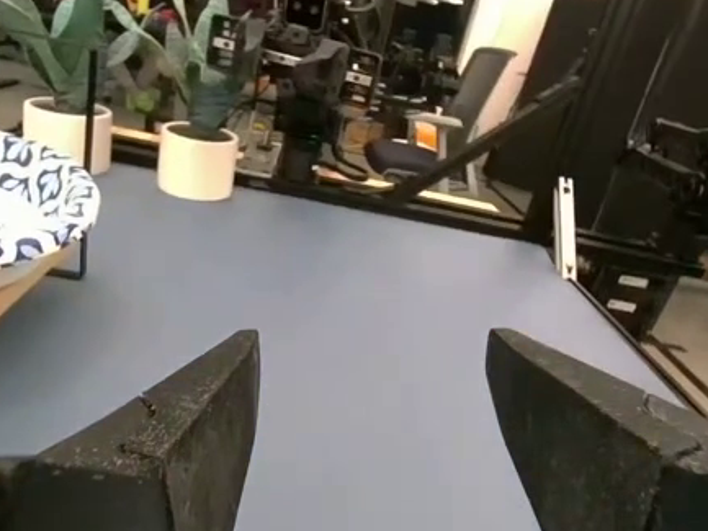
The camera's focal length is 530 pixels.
[request] Who's farther from the camera here, the surface at (615, 2) or the surface at (363, 67)?
[reply] the surface at (615, 2)
[request] Determine the distance from the surface at (476, 38) to the surface at (363, 67). (in meters)
[reply] around 3.157 m
[request] Which is closer to where the photo was taken from, the surface at (476, 38) or the surface at (301, 381)?
[reply] the surface at (301, 381)
[request] Check: the surface at (499, 58) nearer than 6 m to camera? True or false?
[reply] true
[request] Estimate the distance that separates the surface at (630, 149) and the surface at (301, 381). (in meters)
[reply] around 0.879 m
[request] What's the camera's distance to the surface at (630, 149) in meters?
[reply] around 1.001 m
[request] what depth is the surface at (595, 307) at
(in meters)
[reply] around 0.650 m
